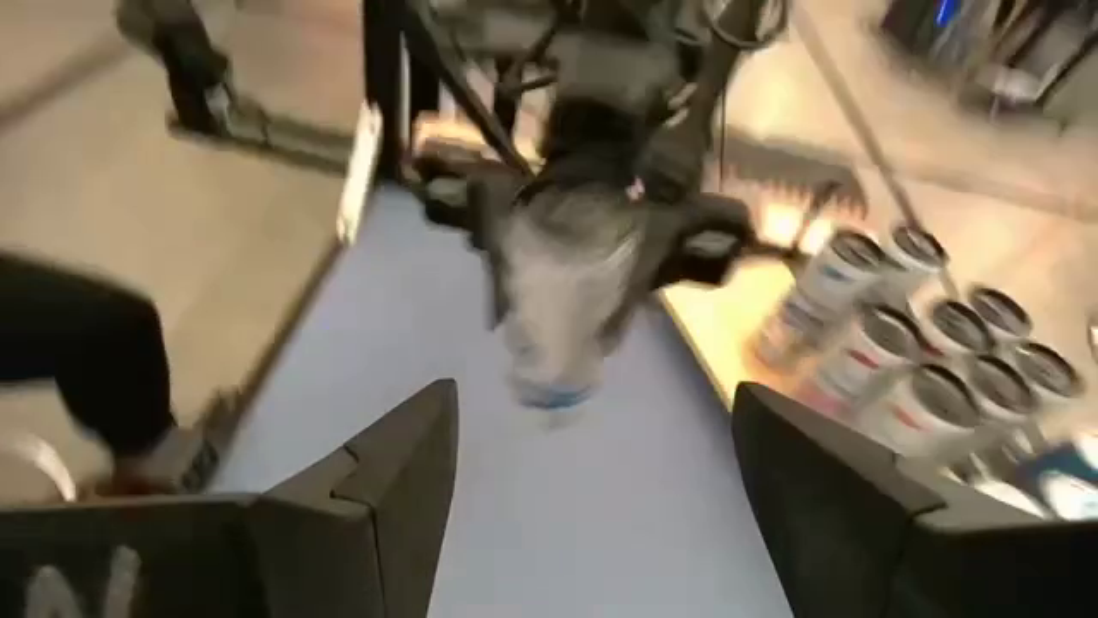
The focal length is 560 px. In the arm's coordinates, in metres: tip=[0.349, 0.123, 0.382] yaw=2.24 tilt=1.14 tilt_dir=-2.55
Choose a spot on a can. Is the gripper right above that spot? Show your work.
Can: at (923, 414)
Spot straight below the gripper: below the picture
Error right in the picture ~ 0.284 m
Error up in the picture ~ 0.158 m
Picture right, in the arm's axes = (cos(yaw), sin(yaw)) = (cos(2.24), sin(2.24)) = (-0.620, 0.784)
Picture up, in the arm's axes = (-sin(yaw), cos(yaw)) = (-0.784, -0.620)
Move = error right * picture right + error up * picture up = 0.284 * (-0.620, 0.784) + 0.158 * (-0.784, -0.620) = (-0.300, 0.125) m
New position = tip + move = (0.349, 0.123) + (-0.300, 0.125) = (0.049, 0.248) m
Length of the move = sqrt((-0.300)**2 + 0.125**2) = 0.325 m
Lined up (within 0.02 m)? 0.325 >= 0.02, so no
